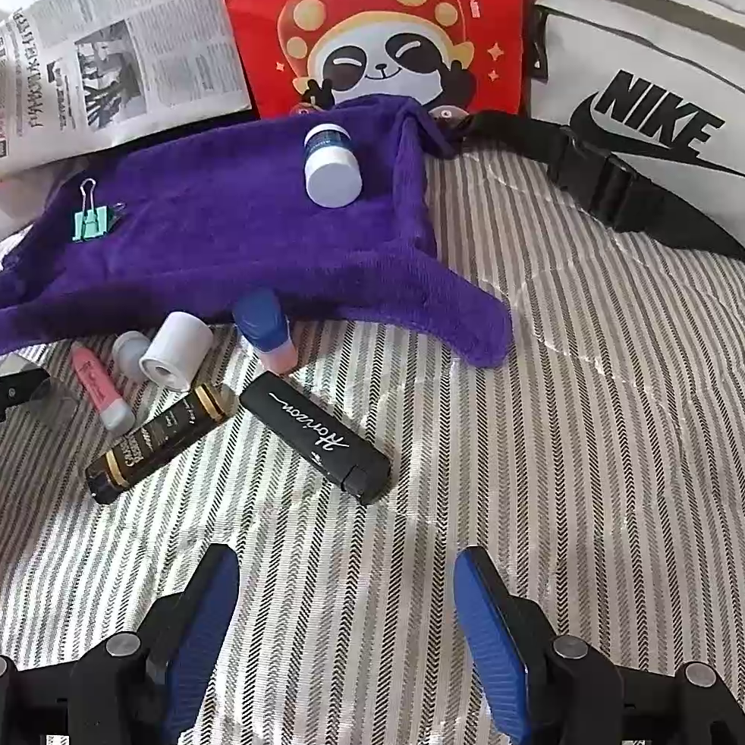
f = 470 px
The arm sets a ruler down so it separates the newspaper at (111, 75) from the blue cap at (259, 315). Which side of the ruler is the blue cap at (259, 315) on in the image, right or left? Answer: right
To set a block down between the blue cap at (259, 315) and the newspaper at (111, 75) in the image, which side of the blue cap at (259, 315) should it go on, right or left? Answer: left
